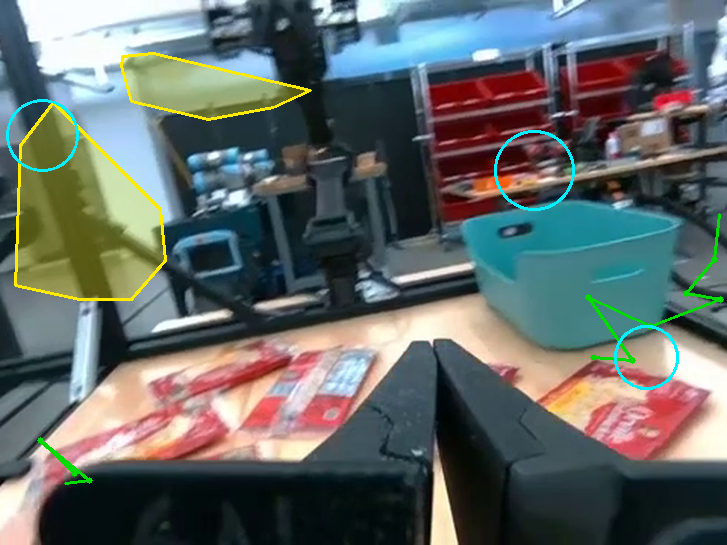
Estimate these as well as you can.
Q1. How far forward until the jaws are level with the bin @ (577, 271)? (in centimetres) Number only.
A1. 37.0

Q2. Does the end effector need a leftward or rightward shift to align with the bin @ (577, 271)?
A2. right

